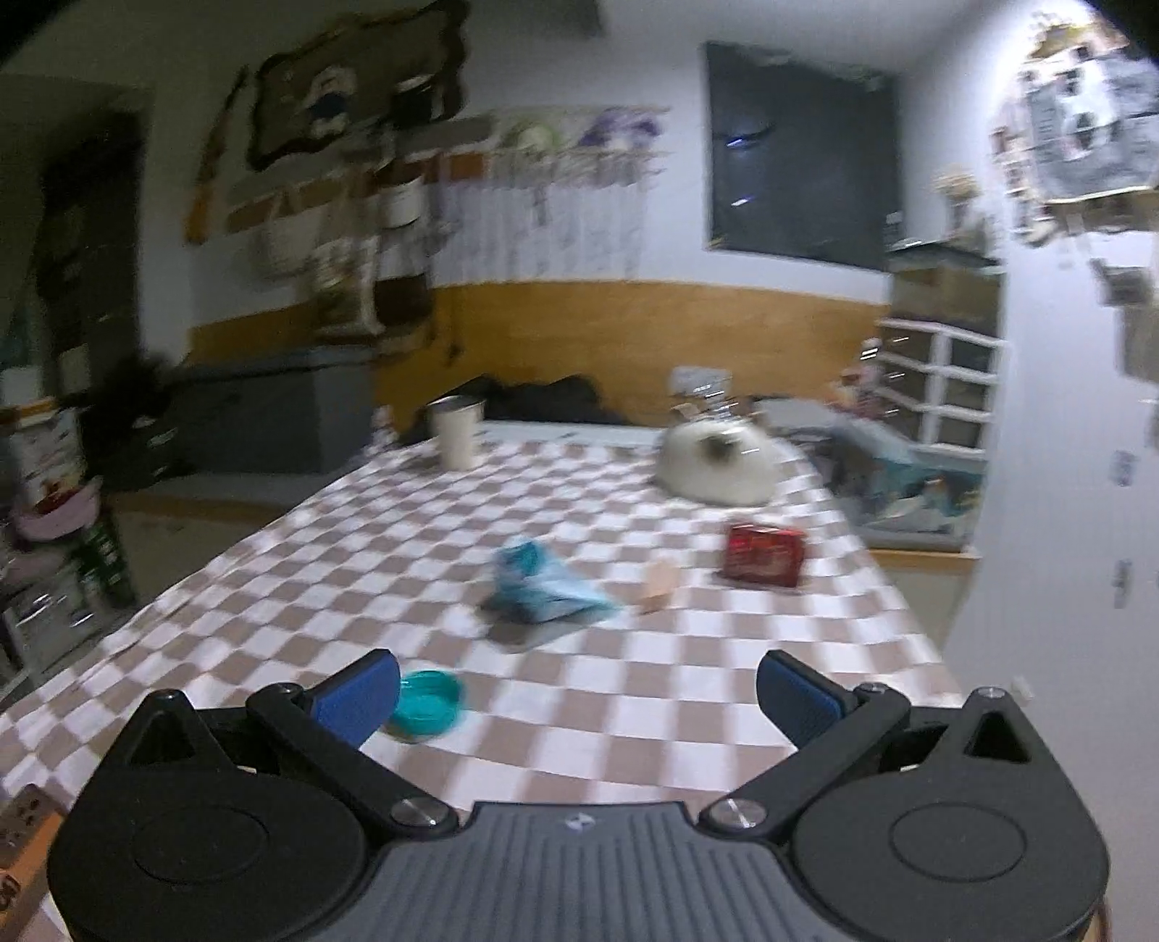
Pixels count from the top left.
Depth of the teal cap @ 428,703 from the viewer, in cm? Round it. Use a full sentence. Looking through the camera, the teal cap @ 428,703 is about 34 cm away.
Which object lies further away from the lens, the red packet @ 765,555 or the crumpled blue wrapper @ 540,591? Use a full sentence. In terms of distance to the camera, between the red packet @ 765,555 and the crumpled blue wrapper @ 540,591 the larger belongs to the red packet.
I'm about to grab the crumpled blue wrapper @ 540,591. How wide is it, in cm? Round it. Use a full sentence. The crumpled blue wrapper @ 540,591 is approximately 5 cm in width.
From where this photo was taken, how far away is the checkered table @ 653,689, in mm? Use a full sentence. Measured from the camera, the checkered table @ 653,689 is 361 mm away.
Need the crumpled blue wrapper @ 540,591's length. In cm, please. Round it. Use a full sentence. Tip to tip, the crumpled blue wrapper @ 540,591 measures about 10 cm.
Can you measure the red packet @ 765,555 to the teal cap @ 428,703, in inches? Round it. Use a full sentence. Measured in 3D, the distance from the red packet @ 765,555 to the teal cap @ 428,703 is 13 in.
